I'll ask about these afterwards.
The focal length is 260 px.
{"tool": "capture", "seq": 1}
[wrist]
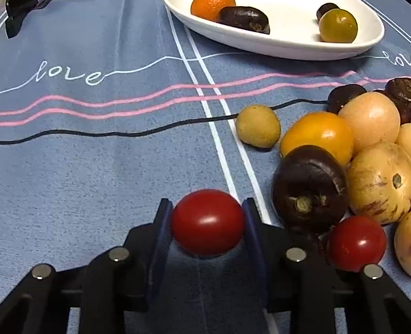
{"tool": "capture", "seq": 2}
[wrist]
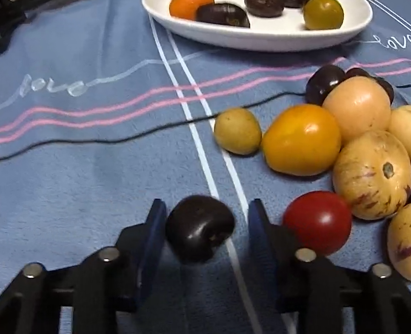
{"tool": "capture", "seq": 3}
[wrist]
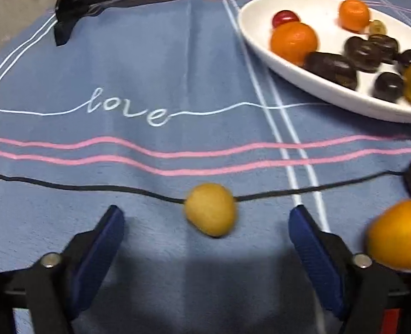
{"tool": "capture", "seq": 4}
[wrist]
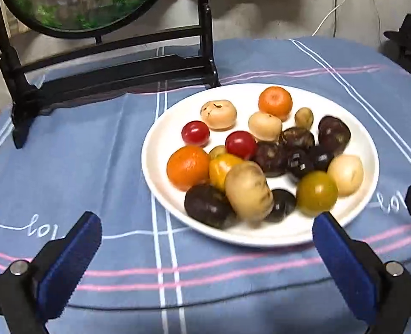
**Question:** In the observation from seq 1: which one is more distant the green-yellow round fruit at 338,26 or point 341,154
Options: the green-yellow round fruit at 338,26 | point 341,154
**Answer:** the green-yellow round fruit at 338,26

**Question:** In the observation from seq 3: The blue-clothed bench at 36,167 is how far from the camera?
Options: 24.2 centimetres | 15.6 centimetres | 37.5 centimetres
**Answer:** 15.6 centimetres

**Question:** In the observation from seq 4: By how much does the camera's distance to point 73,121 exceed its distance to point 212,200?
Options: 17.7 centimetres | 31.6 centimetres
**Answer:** 17.7 centimetres

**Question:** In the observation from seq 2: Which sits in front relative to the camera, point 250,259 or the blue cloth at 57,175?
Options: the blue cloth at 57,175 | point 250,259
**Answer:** point 250,259

